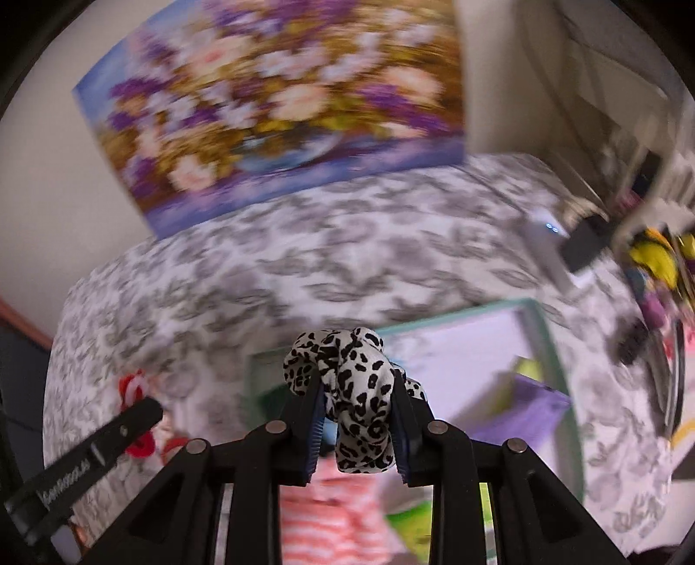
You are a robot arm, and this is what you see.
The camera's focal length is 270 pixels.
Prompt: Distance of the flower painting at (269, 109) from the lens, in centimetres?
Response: Around 27.6 cm

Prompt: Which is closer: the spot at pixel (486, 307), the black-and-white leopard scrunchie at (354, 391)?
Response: The black-and-white leopard scrunchie at (354, 391)

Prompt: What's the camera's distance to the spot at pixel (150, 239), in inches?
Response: Around 16.8 in

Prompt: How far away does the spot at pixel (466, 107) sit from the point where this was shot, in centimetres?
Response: Around 28.3 cm

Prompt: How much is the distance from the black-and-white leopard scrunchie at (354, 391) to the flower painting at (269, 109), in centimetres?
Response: Around 36.5 cm

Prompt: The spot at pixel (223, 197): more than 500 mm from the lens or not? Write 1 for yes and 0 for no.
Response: 0

